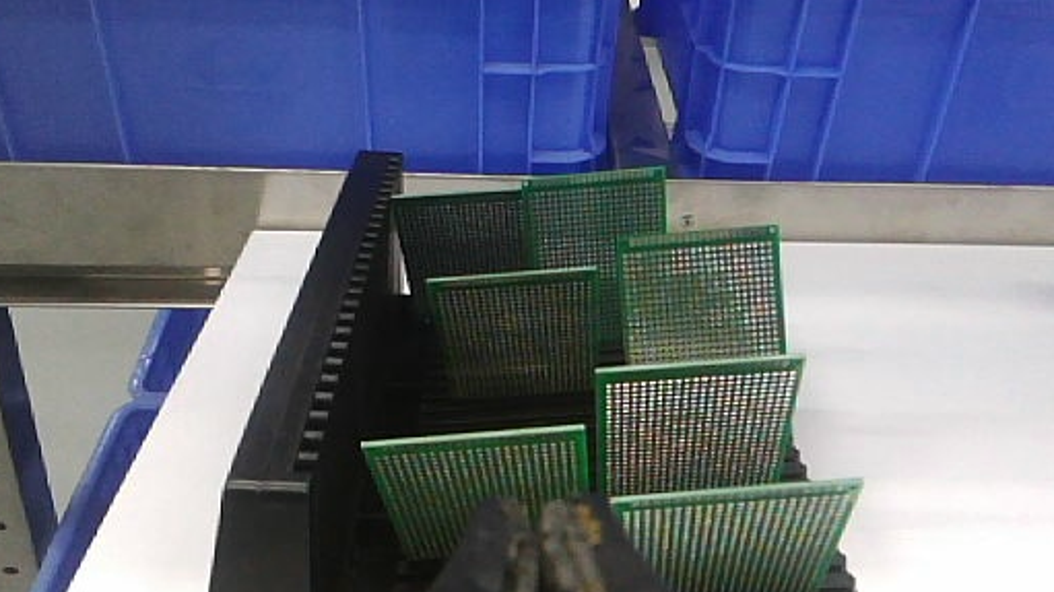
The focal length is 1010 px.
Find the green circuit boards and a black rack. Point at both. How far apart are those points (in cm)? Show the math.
Green circuit boards: at (698, 425), depth ≈ 31.2 cm
Black rack: at (298, 485), depth ≈ 24.5 cm
Gap across the image ≈ 10.8 cm
Depth gap = 31.2 − 24.5 = 6.7 cm
Straight-line distance = √(gap across the image² + depth gap²) = √(10.8² + 6.7²) = 12.7 cm
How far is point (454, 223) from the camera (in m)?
0.43
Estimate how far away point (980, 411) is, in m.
0.46
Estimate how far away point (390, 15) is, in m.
0.54
